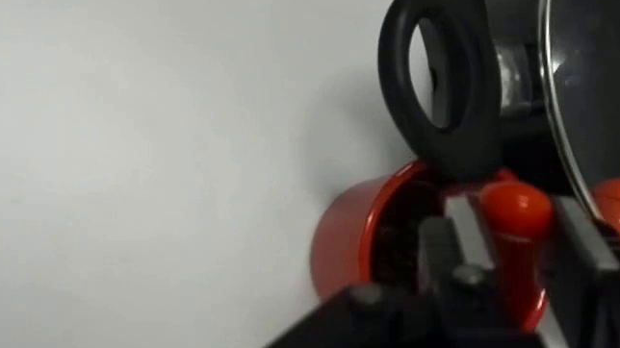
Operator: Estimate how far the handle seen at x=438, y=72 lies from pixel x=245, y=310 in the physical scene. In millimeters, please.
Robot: ~148 mm
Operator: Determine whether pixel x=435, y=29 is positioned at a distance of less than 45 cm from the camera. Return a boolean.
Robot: True
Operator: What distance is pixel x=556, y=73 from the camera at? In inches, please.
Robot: ~11.2 in
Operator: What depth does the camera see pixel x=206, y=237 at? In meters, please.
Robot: ~0.339 m
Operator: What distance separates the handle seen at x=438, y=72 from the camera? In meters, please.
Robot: ~0.276 m
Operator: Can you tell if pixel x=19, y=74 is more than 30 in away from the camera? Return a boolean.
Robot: False
